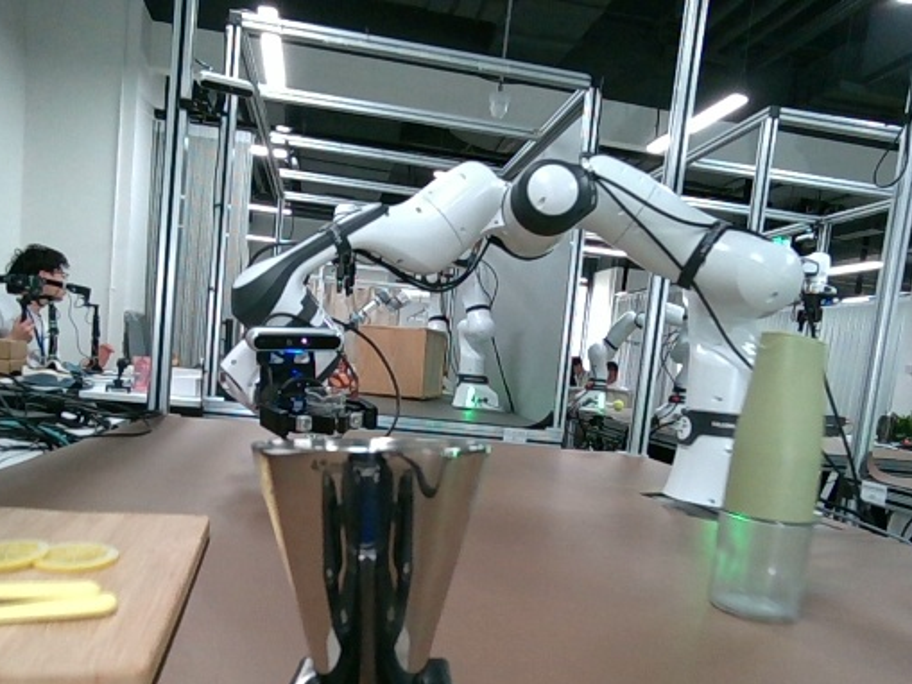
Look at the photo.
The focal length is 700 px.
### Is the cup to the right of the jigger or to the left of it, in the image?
Right.

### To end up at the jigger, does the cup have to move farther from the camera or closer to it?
Closer.

